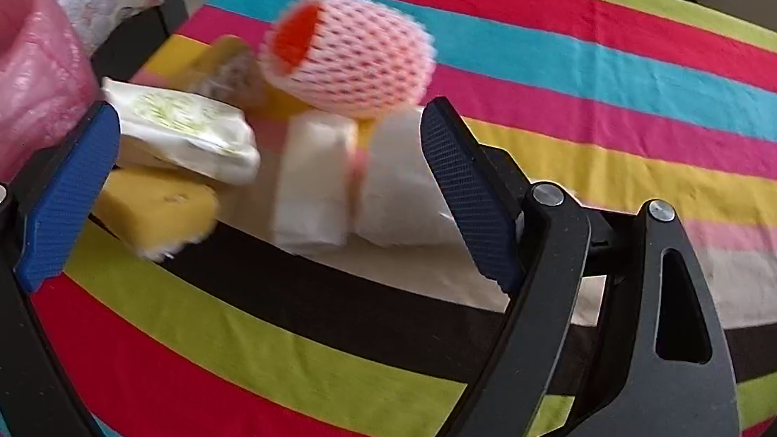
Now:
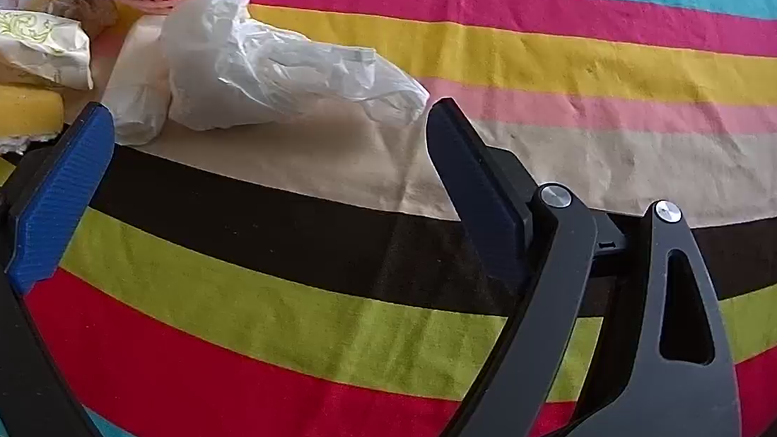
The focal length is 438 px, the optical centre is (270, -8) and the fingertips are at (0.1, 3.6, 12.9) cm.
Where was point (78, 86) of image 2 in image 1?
[237, 183]
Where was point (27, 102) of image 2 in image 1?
[183, 206]
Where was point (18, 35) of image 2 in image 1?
[173, 123]
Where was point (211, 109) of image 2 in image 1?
[411, 232]
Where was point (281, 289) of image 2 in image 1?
[456, 391]
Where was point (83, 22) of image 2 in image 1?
[241, 109]
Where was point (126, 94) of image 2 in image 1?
[312, 209]
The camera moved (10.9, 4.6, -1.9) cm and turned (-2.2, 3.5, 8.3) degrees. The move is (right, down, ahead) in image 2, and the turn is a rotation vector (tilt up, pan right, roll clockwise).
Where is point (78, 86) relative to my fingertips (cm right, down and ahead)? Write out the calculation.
Same point in image 1: (237, 183)
Lens distortion: too large to triangulate
Depth by eye ≈ 26.6 cm
Right of the camera ≈ -12.8 cm
Down from the camera ≈ 6.2 cm
From the fingertips = (right, down, depth) - fingertips = (-12.8, 6.2, 26.6) - (0.1, 3.6, 12.9) = (-12.9, 2.6, 13.7) cm
Between the fingers? no
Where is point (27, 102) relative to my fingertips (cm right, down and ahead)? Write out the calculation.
Same point in image 1: (183, 206)
Lens distortion: too large to triangulate
Depth by eye ≈ 23.3 cm
Right of the camera ≈ -15.0 cm
Down from the camera ≈ 6.8 cm
From the fingertips = (right, down, depth) - fingertips = (-15.0, 6.8, 23.3) - (0.1, 3.6, 12.9) = (-15.1, 3.2, 10.4) cm
Between the fingers? no
